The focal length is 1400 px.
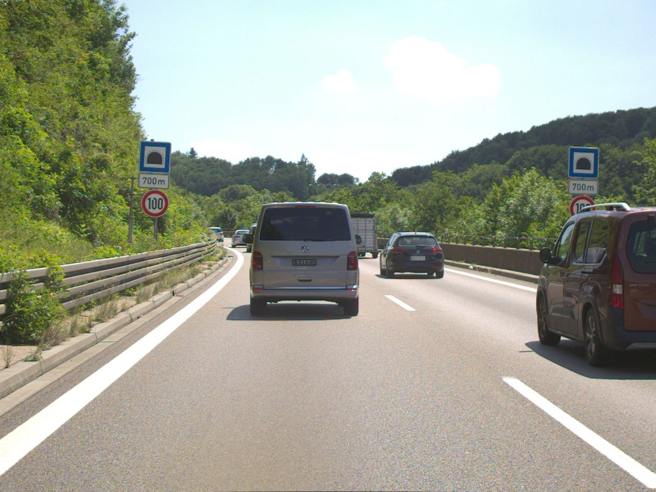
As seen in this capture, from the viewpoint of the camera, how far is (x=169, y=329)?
2060cm

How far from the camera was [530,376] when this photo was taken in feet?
47.4

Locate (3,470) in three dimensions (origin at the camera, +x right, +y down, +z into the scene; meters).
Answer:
(-2.00, 1.38, 8.67)

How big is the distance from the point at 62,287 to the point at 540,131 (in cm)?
2277

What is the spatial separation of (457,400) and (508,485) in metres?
3.99

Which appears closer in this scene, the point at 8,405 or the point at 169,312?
the point at 8,405

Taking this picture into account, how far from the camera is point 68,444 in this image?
31.8ft

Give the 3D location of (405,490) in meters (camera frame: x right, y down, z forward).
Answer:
(0.45, 1.41, 8.19)

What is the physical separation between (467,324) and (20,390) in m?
10.5

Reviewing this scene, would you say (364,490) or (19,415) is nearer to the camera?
(364,490)

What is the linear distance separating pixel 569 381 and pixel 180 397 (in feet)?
13.5

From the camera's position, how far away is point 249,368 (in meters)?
14.9

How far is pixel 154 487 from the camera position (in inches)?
322

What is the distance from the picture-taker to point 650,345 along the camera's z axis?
14342 mm

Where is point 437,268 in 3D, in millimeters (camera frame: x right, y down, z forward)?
(3382, 678, 43263)

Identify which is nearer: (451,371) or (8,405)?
(8,405)

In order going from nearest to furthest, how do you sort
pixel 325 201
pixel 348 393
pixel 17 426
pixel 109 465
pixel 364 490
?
pixel 364 490, pixel 109 465, pixel 17 426, pixel 348 393, pixel 325 201

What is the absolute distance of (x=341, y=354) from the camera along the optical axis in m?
16.7

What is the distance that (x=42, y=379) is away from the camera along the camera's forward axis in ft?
45.0

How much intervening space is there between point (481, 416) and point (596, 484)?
9.67 feet

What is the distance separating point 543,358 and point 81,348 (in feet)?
17.7

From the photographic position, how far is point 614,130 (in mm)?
38628

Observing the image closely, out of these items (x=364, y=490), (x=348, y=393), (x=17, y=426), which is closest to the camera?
(x=364, y=490)
